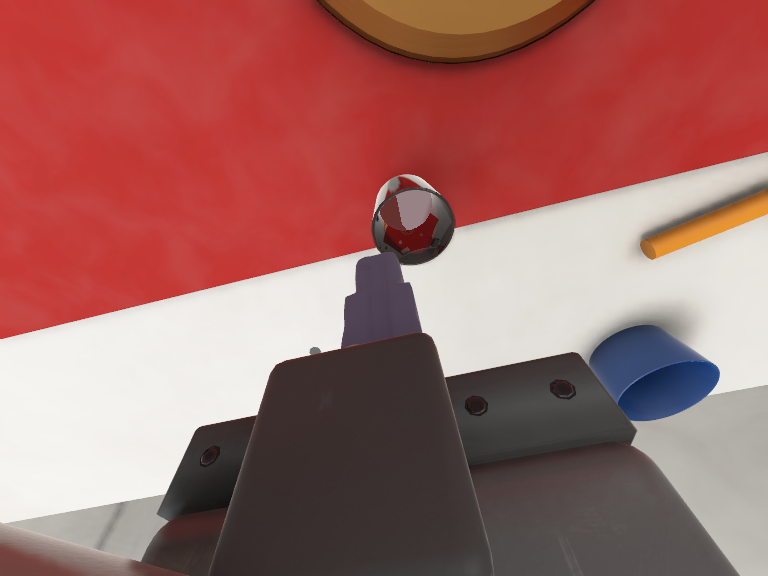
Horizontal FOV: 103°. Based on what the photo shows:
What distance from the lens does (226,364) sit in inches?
13.64

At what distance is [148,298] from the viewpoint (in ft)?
0.93

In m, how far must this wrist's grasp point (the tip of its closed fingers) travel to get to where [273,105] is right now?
0.14

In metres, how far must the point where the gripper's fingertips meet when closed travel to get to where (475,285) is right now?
0.17

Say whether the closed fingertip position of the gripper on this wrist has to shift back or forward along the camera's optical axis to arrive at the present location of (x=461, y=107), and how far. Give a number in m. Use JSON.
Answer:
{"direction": "forward", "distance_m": 0.053}

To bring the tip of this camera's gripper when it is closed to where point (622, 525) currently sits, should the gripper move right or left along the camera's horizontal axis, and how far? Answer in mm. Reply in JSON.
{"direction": "right", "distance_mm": 35}

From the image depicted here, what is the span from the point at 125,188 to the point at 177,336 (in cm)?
15.5

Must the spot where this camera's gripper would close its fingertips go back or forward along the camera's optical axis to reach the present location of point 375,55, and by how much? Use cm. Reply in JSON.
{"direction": "forward", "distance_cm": 3.4}

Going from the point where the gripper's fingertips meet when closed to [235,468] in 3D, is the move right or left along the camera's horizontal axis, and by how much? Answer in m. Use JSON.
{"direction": "left", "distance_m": 0.031}

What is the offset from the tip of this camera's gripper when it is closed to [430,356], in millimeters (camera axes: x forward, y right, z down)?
(-107, 9, 17)

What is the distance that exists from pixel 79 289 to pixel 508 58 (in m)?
0.39

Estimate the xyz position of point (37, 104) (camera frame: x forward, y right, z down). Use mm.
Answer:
(197, -221, -117)

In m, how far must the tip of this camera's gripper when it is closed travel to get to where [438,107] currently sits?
0.13

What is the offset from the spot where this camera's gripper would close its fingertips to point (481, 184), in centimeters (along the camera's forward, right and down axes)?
(8.3, 7.7, -7.5)

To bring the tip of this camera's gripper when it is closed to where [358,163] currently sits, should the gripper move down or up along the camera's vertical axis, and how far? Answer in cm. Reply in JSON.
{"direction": "up", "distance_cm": 8.6}

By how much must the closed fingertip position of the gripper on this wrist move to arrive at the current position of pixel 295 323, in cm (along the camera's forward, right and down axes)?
(16.0, -9.0, 4.2)

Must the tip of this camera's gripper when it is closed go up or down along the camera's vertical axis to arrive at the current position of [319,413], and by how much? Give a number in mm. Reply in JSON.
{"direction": "down", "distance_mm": 24}

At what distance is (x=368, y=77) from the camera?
19.9 cm

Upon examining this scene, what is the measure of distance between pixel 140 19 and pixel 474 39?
192 mm

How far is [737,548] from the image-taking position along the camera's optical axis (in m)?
1.22
